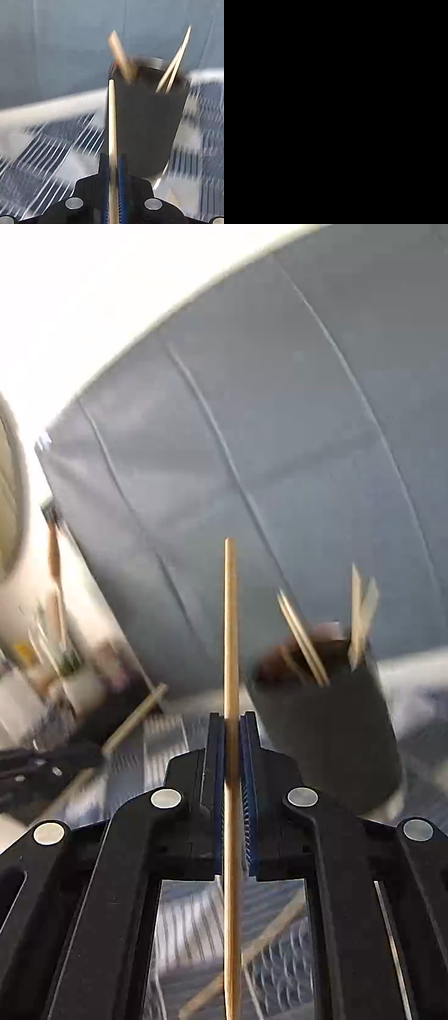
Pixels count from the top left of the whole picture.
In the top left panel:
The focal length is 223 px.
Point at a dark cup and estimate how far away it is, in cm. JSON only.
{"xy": [148, 123], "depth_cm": 26.0}
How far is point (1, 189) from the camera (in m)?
0.279
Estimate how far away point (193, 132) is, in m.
0.439
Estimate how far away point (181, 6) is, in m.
0.546
